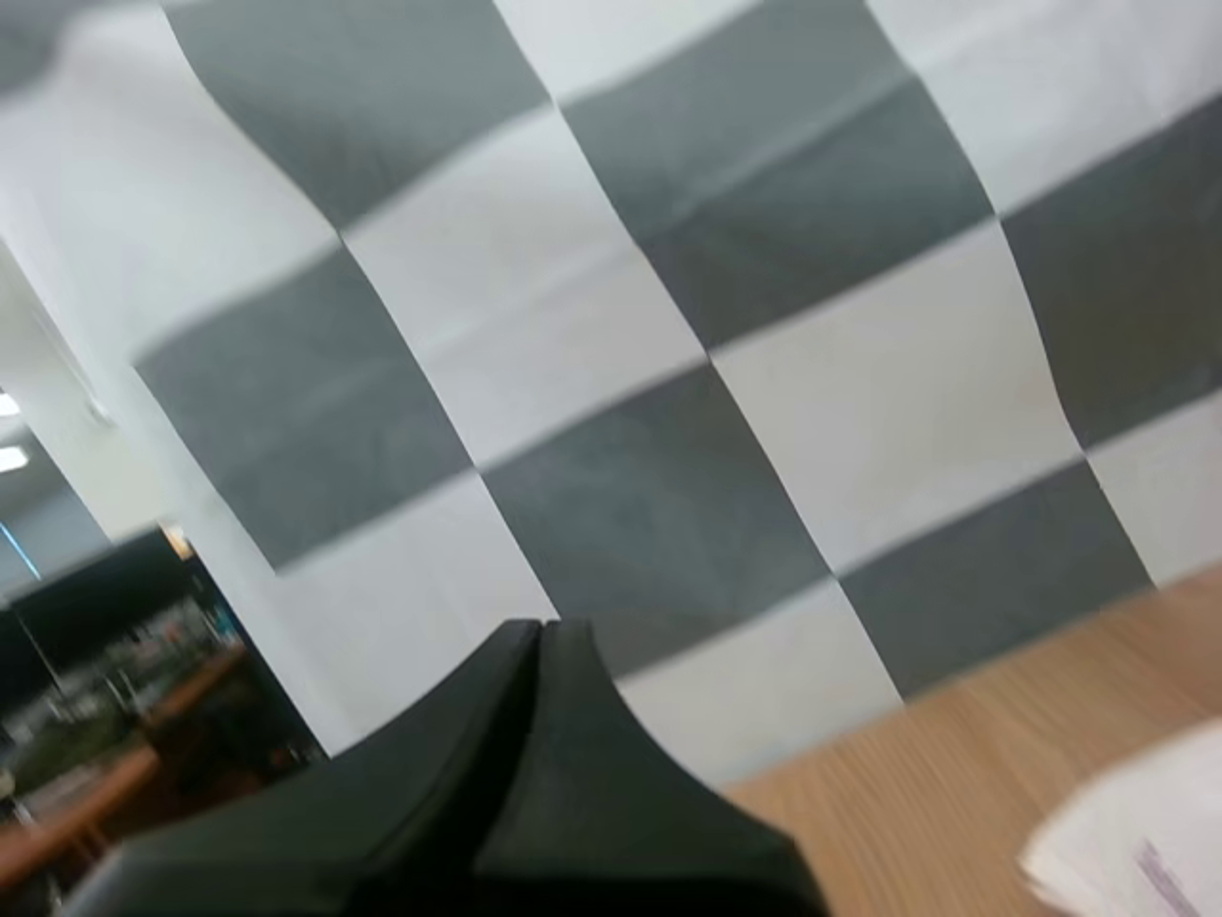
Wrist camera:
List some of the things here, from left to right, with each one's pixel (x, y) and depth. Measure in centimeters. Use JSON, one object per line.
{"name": "black monitor", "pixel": [23, 675], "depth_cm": 263.9}
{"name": "black monitor", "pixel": [71, 618], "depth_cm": 279.2}
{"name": "checkered fabric sheet", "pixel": [829, 362], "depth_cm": 40.4}
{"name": "white cloth", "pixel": [1142, 837], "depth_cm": 23.0}

